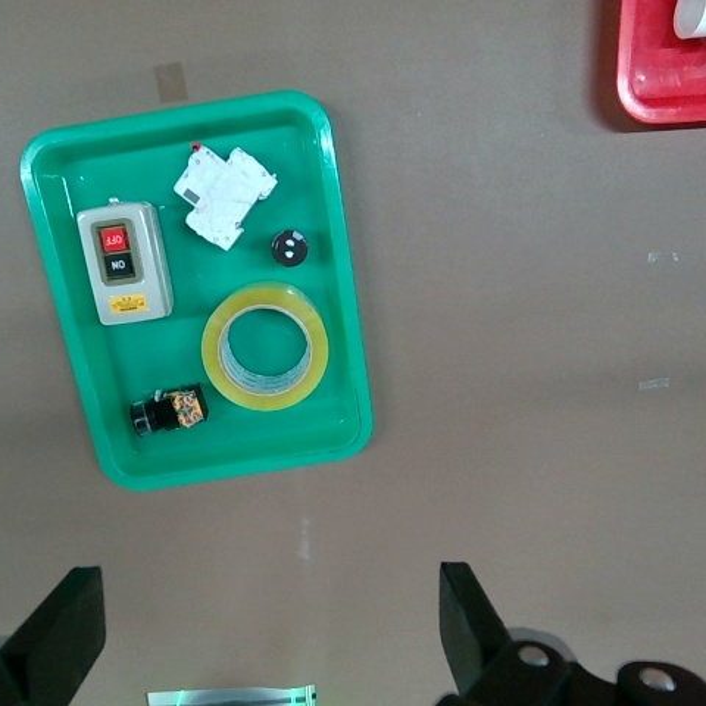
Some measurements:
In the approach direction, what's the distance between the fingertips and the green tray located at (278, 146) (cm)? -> Approximately 35.5 cm.
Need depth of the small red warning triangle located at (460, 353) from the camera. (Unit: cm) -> I don't see a small red warning triangle.
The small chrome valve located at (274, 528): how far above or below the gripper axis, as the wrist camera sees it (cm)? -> I don't see any small chrome valve in this image.
